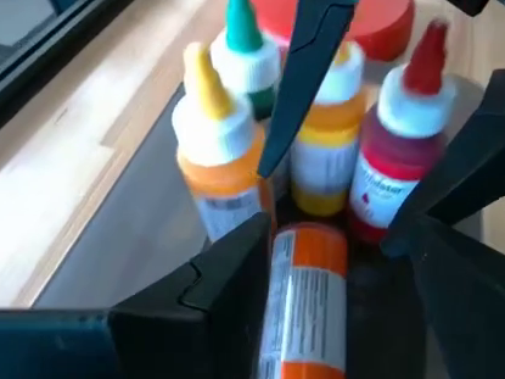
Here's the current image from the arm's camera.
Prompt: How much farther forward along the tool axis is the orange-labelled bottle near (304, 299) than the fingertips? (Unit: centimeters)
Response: around 3.3 cm

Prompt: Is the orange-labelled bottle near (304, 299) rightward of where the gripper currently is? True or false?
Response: false

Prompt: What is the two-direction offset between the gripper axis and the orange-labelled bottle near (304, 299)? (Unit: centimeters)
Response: 1.4 cm to the left / 4.8 cm down

